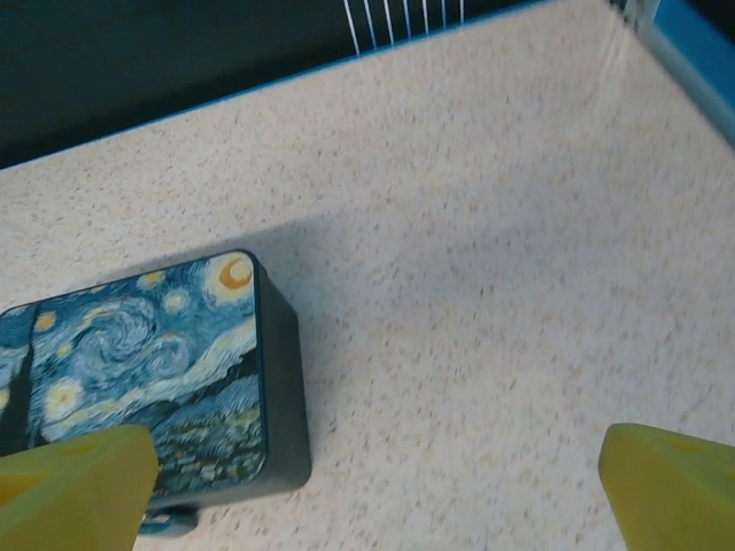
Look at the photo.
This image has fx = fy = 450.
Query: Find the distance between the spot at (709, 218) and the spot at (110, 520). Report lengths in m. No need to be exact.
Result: About 0.36 m, straight-line.
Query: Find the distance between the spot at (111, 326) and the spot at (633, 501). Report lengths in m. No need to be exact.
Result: About 0.26 m, straight-line.
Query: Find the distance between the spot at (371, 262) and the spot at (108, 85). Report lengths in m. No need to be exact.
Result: About 0.34 m, straight-line.
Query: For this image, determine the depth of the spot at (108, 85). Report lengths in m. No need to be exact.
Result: Roughly 0.45 m from the viewpoint.
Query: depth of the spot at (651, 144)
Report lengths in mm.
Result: 331 mm or so.
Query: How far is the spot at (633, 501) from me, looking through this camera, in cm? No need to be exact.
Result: Maybe 8 cm.
